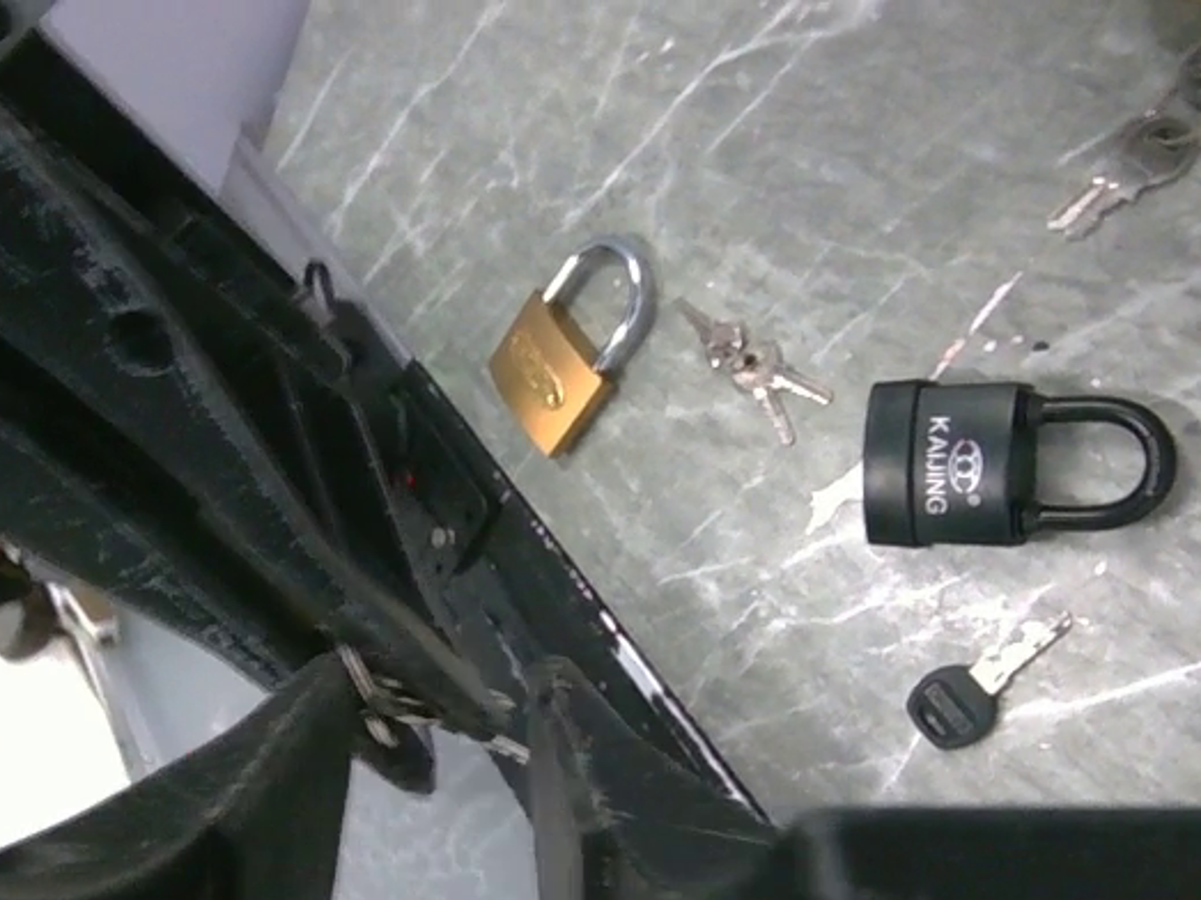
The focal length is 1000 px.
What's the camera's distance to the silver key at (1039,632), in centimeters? about 32.8 centimeters
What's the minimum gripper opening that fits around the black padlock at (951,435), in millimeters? about 50 millimeters
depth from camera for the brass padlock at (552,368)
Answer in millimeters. about 479 millimeters
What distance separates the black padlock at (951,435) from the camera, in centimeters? about 32.1 centimeters
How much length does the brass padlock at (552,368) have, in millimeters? about 102 millimeters
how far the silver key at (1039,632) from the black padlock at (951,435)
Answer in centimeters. about 7.2 centimeters
